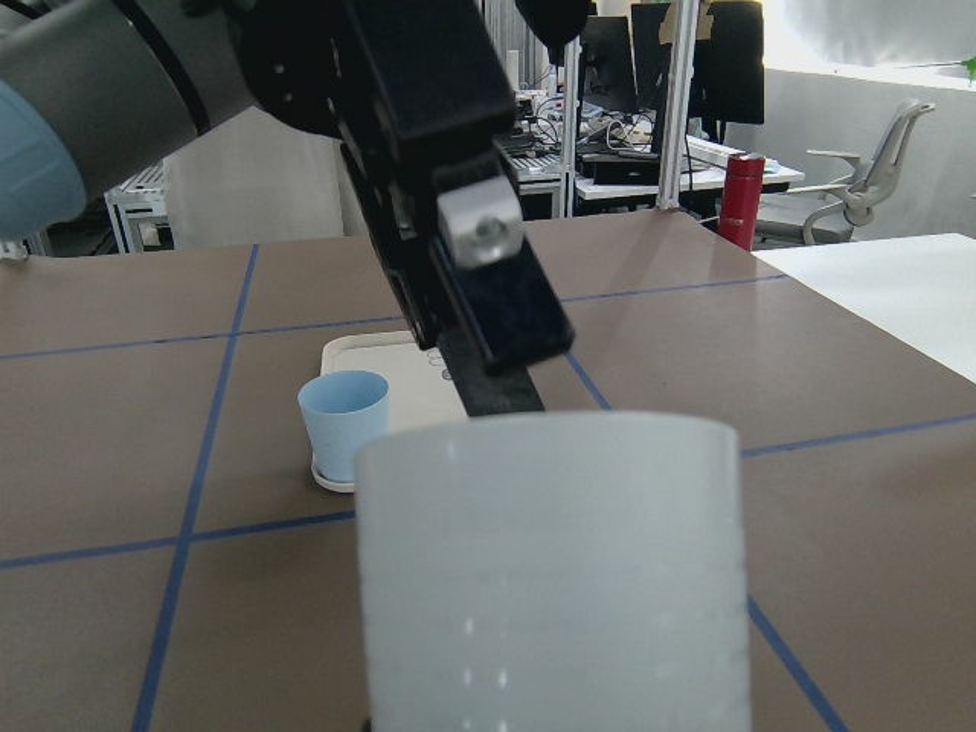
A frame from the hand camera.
**For my lab report, what is the width of the cup at 340,435? Roughly is fine. Reply in plain English.**
67mm

**Along whichever side is longest, how long is the cup at 340,435? Roughly is fine. Reply in plain English.**
Probably 98mm.

**i need the depth for the cup at 340,435
Roughly is fine. Reply in plain English.**
581mm from the camera.

